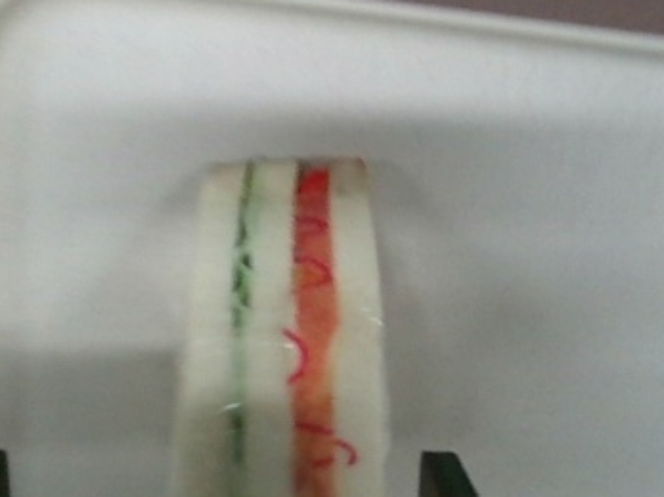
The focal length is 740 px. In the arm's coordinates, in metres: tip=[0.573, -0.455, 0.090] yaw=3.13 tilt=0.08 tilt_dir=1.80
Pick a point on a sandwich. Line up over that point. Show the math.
Sandwich: at (287, 390)
Spot straight below the gripper: (222, 432)
Offset right in the picture: about 0.016 m
Offset up in the picture: about 0.005 m
Picture right, in the arm's axes = (cos(yaw), sin(yaw)) = (cos(3.13), sin(3.13)) = (-1.000, 0.012)
Picture up, in the arm's axes = (-sin(yaw), cos(yaw)) = (-0.012, -1.000)
Move = offset right * picture right + offset up * picture up = 0.016 * (-1.000, 0.012) + 0.005 * (-0.012, -1.000) = (-0.016, -0.005) m
New position = tip + move = (0.573, -0.455) + (-0.016, -0.005) = (0.557, -0.460) m
Distance to move = sqrt((-0.016)^2 + (-0.005)^2) = 0.017 m
Lined up before the move (within 0.02 m)? 0.017 < 0.02, so yes
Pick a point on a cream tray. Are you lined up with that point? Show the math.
Cream tray: at (615, 237)
Spot straight below the gripper: (222, 432)
Offset right in the picture: about 0.123 m
Offset up in the picture: about 0.029 m
Picture right, in the arm's axes = (cos(yaw), sin(yaw)) = (cos(3.13), sin(3.13)) = (-1.000, 0.012)
Picture up, in the arm's axes = (-sin(yaw), cos(yaw)) = (-0.012, -1.000)
Move = offset right * picture right + offset up * picture up = 0.123 * (-1.000, 0.012) + 0.029 * (-0.012, -1.000) = (-0.123, -0.028) m
New position = tip + move = (0.573, -0.455) + (-0.123, -0.028) = (0.450, -0.483) m
Distance to move = sqrt((-0.123)^2 + (-0.028)^2) = 0.126 m
Lined up (within 0.02 m)? 0.126 >= 0.02, so no
